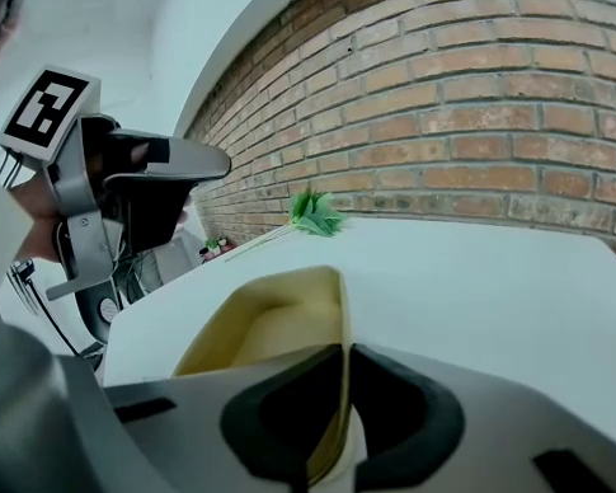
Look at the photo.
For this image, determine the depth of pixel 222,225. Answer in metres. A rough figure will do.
Pixel 222,225 appears at a camera distance of 1.39m.
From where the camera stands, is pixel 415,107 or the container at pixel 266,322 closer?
Comparing pixel 415,107 with the container at pixel 266,322, the nearer to the camera is the container at pixel 266,322.
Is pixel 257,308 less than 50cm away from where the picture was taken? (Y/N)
Y.
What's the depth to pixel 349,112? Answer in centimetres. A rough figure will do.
From where the picture was taken, pixel 349,112 is about 41cm away.
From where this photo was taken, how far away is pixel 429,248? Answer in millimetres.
The estimated depth of pixel 429,248 from the camera is 269mm.
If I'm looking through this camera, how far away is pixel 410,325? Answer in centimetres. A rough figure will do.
The estimated depth of pixel 410,325 from the camera is 15cm.
